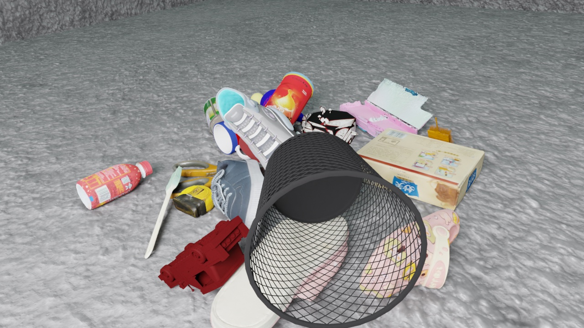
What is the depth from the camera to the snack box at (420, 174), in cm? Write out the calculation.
Opposite edges: (356, 152), (473, 182)
Real size across the view ~ 23.4 cm
Size in pixels = sqrt((473 - 356)**2 + (182 - 152)**2) = 121 px
Focal length ~ 420 px
Depth = focal length * real size / size in pixels = 420 * 23.4 / 121 = 81.2 cm
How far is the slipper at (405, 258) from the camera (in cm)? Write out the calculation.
Opposite edges: (360, 288), (457, 215)
Real size across the view ~ 16.6 cm
Size in pixels = sqrt((457 - 360)**2 + (288 - 215)**2) = 121 px
Depth = focal length * real size / size in pixels = 420 * 16.6 / 121 = 57.6 cm
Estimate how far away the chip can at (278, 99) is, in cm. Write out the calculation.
Opposite edges: (239, 147), (310, 80)
Real size across the view ~ 21.7 cm
Size in pixels = sqrt((310 - 239)**2 + (147 - 80)**2) = 98 px
Depth = focal length * real size / size in pixels = 420 * 21.7 / 98 = 93.0 cm
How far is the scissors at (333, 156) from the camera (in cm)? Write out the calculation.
Opposite edges: (295, 189), (360, 188)
Real size across the view ~ 12.3 cm
Size in pixels = sqrt((360 - 295)**2 + (189 - 188)**2) = 65 px
Depth = focal length * real size / size in pixels = 420 * 12.3 / 65 = 79.5 cm
